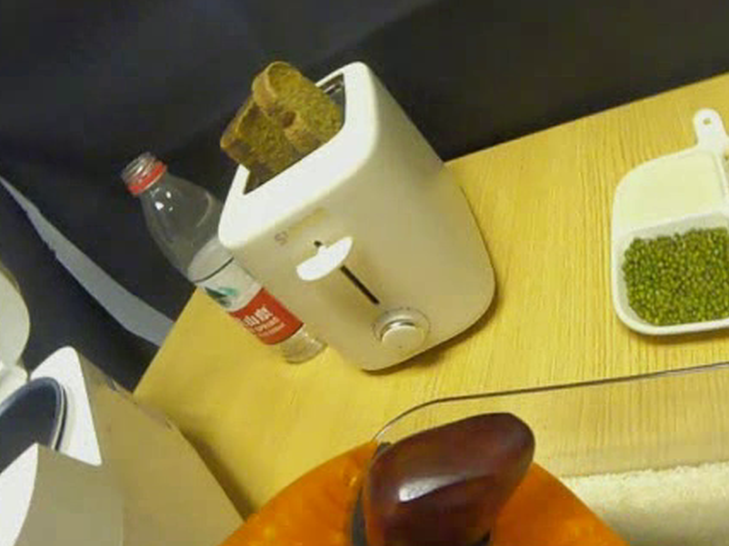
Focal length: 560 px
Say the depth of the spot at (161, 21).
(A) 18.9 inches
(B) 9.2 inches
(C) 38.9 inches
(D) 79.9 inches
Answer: (A)
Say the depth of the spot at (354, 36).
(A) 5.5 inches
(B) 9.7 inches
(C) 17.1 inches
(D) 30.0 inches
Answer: (C)
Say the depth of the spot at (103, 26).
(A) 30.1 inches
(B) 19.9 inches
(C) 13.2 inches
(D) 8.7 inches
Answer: (B)
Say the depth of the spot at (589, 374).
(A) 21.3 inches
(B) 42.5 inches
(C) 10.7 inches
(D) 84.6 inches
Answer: (C)
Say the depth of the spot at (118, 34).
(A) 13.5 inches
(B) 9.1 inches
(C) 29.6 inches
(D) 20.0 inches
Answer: (D)
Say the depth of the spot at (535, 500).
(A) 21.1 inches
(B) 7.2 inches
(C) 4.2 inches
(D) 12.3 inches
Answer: (C)
